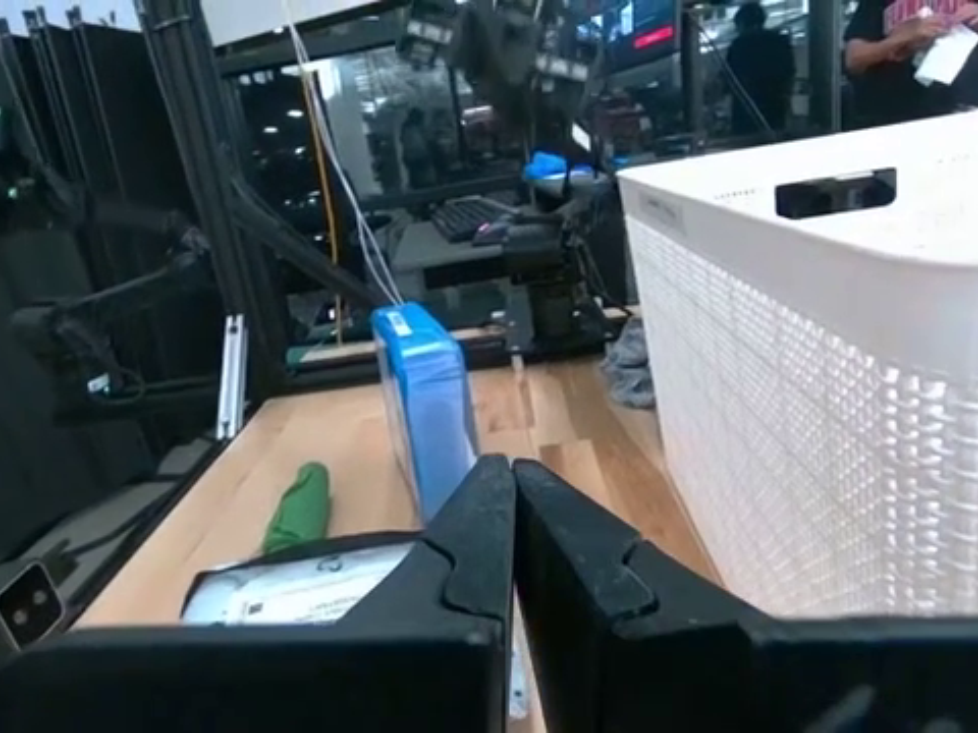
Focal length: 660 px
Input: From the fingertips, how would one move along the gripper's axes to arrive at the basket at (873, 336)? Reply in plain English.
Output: Move 3.2 inches to the right, 0.4 inches up and 1.7 inches forward.
